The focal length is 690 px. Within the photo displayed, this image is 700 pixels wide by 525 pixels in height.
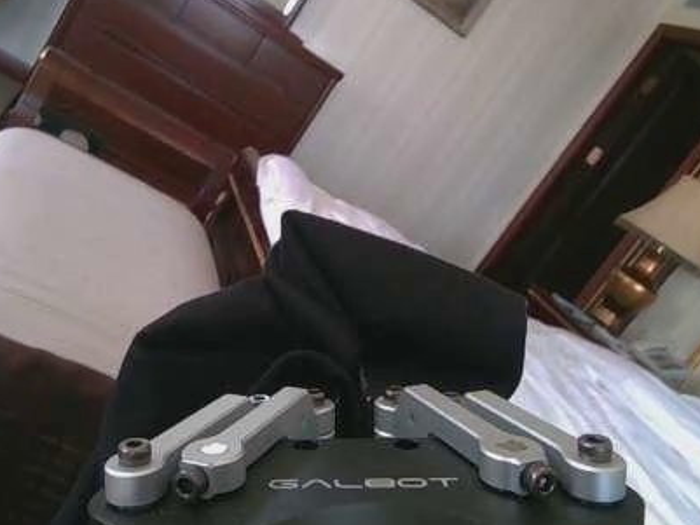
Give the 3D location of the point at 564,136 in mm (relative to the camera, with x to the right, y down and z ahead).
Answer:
(1264, -746, 4122)

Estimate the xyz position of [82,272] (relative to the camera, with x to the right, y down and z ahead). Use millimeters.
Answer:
(-389, 15, 983)

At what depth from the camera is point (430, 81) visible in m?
3.75

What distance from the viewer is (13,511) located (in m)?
0.39

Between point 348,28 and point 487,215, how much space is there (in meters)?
1.43

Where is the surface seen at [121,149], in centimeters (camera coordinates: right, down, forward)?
(-97.7, -48.4, 286.8)

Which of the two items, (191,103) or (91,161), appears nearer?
(91,161)

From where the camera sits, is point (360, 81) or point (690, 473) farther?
point (360, 81)

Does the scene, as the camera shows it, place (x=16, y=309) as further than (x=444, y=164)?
No

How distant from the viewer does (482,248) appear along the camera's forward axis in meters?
4.30

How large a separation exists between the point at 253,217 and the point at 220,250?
15.2cm

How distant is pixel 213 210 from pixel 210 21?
1497 mm

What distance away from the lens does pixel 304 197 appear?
140.0cm

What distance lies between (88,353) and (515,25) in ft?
11.36

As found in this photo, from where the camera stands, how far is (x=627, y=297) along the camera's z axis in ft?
9.88

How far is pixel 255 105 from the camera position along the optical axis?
304.1 centimetres

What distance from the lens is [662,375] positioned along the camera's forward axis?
2684mm

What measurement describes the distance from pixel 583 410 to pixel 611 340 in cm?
160.4

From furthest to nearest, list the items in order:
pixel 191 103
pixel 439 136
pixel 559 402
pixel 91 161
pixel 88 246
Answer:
pixel 439 136 > pixel 191 103 > pixel 91 161 > pixel 559 402 > pixel 88 246

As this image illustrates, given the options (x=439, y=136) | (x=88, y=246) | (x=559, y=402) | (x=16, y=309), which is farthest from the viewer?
(x=439, y=136)

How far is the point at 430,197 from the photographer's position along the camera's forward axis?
4.05 m

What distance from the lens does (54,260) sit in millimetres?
963

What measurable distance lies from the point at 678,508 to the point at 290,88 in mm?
2384
